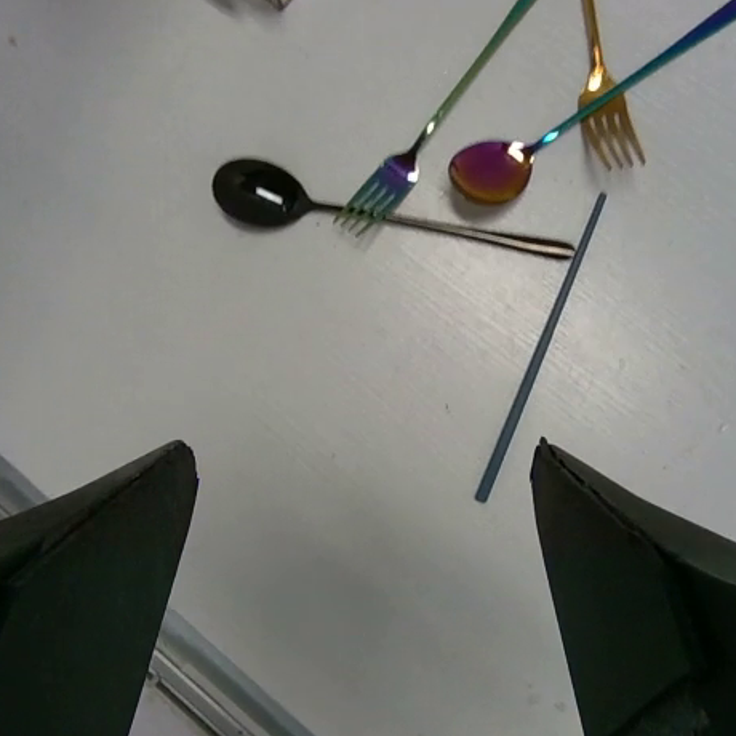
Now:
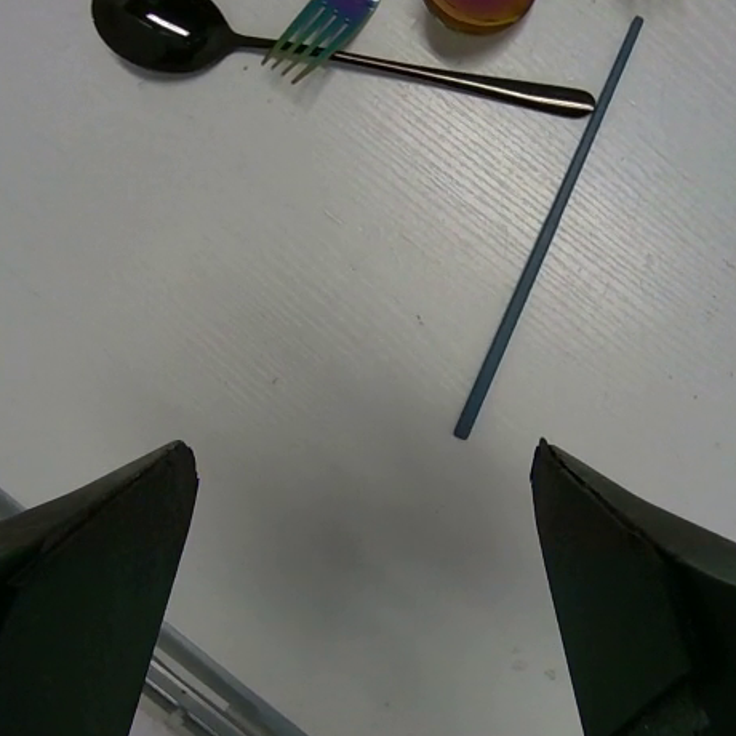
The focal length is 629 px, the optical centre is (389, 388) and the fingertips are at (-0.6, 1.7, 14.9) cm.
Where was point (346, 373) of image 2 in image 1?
[389, 450]
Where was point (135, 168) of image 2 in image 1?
[231, 293]
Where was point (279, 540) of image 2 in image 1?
[328, 589]
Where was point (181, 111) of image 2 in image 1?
[269, 253]
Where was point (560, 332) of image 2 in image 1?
[556, 417]
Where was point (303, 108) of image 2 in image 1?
[360, 252]
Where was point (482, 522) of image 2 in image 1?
[499, 573]
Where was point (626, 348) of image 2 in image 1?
[608, 429]
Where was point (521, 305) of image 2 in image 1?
[525, 397]
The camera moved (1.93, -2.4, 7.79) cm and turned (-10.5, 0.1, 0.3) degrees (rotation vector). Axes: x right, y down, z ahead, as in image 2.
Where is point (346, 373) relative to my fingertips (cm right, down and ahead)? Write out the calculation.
Same point in image 1: (389, 450)
Lens distortion: small
Corrected for the turn = (389, 450) rotated by (10.5, -0.1, -0.3) degrees = (388, 334)
Shift in x = 388 - 346 = 42 px
Pixels from centre = 388 - 389 = -1 px
Depth = (focal length · move right - pixels from centre · move ahead) / shift = (629 · 1.93 - (-1) · 7.79) / 42 = (1213.97 - (-7.79)) / 42 = 1221.76 / 42 = 29.1 cm
Right of the camera = (x - centre x) · depth / focal length = (346 - 389) · 29.1 / 629 = -2.0 cm
Down from the camera = (y - centre y) · depth / focal length = (373 - 388) · 29.1 / 629 = -0.7 cm
Offset = (right, down, depth) - fingertips = (-2.0, -0.7, 29.1) - (-0.6, 1.7, 14.9) = (-1.4, -2.4, 14.2) cm
Between the fingers? no
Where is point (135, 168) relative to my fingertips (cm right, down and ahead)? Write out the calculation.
Same point in image 1: (231, 293)
Lens distortion: small
Corrected for the turn = (231, 293) rotated by (10.5, -0.1, -0.3) degrees = (222, 171)
Shift in x = 222 - 135 = 87 px
Pixels from centre = 222 - 389 = -167 px
Depth = (focal length · move right - pixels from centre · move ahead) / shift = (629 · 1.93 - (-167) · 7.79) / 87 = (1213.97 - (-1300.93)) / 87 = 2514.9 / 87 = 28.9 cm
Right of the camera ≈ -11.8 cm
Down from the camera ≈ -10.2 cm
Offset = (right, down, depth) - fingertips = (-11.8, -10.2, 28.9) - (-0.6, 1.7, 14.9) = (-11.2, -11.9, 14.0) cm
Between the fingers? no
